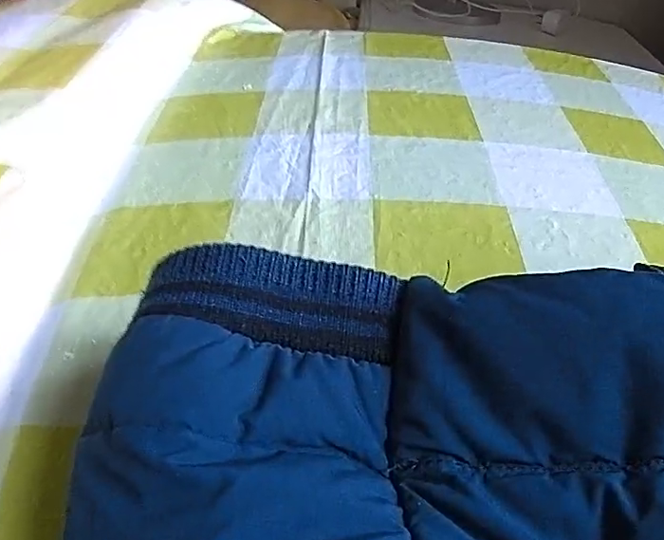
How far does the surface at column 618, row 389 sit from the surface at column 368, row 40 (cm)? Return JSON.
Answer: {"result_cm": 33.2}
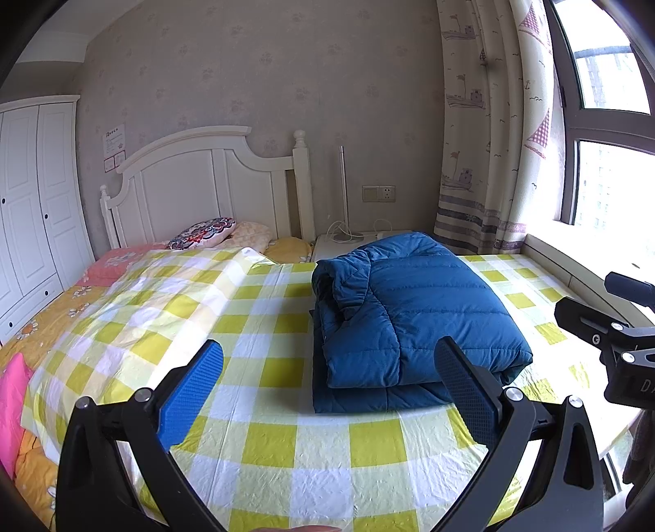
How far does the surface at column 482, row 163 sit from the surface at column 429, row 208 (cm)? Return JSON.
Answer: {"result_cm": 48.3}
